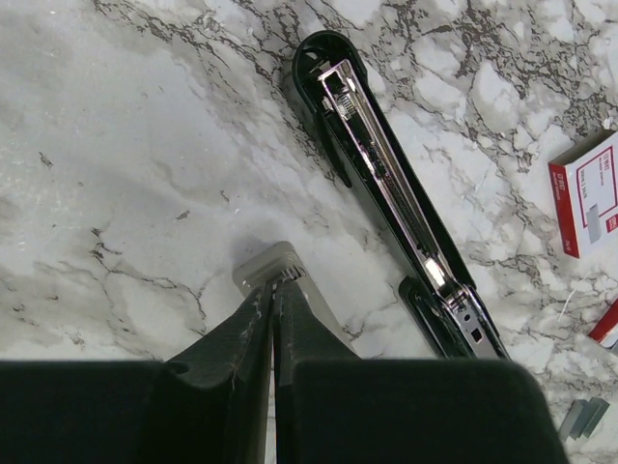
The spot at pixel (x=271, y=149) has a depth from the camera of 18.3 centimetres.
Between the spot at pixel (x=271, y=149) and the spot at pixel (x=366, y=140), the distance is 4.2 centimetres.
From the viewpoint of this photo, the spot at pixel (x=422, y=436) is 3.1 centimetres away.
The spot at pixel (x=535, y=23) lies at roughly 20.5 centimetres from the camera.
The distance between the lens and the spot at pixel (x=578, y=274) is 28.4 centimetres.
